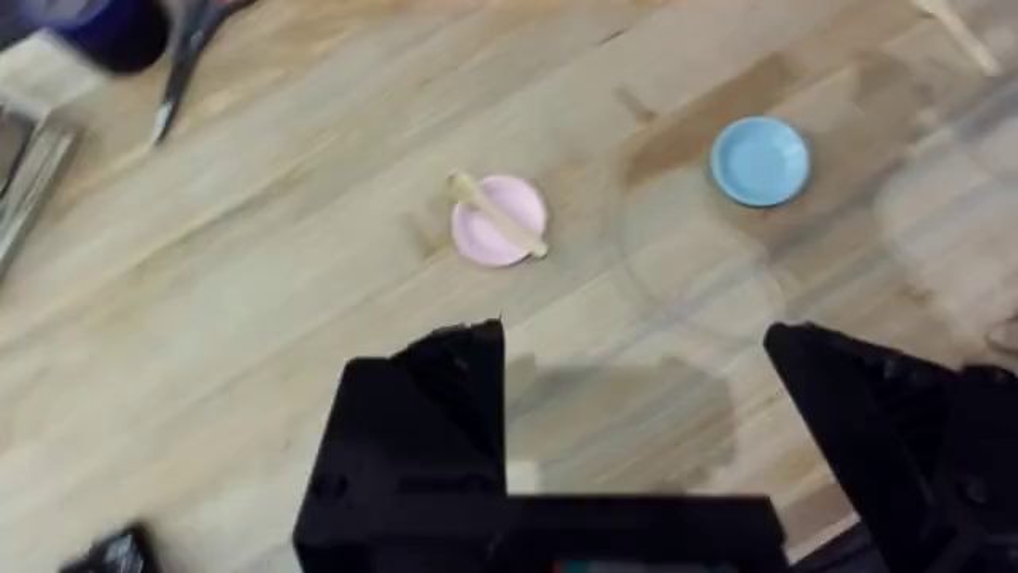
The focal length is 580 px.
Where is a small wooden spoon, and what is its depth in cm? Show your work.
Position in the image: (465, 190)
Edge pixels: (450, 176), (541, 257)
Span in pixels = sqrt((541 - 450)^2 + (257 - 176)^2) = 122 px
True span ≈ 11.0 cm
Distance from the camera = focal length * true span / span in pixels = 580 * 11.0 / 122 = 52.3 cm
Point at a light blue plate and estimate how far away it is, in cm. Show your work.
Position in the image: (761, 150)
Edge pixels: (711, 161), (810, 161)
Span in pixels = 810 - 711 = 99 px
True span ≈ 8.1 cm
Distance from the camera = focal length * true span / span in pixels = 580 * 8.1 / 99 = 47.5 cm
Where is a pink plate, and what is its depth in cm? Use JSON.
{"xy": [485, 247], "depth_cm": 49.7}
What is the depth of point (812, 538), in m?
0.444
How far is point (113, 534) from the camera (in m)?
0.481
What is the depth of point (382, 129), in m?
0.531
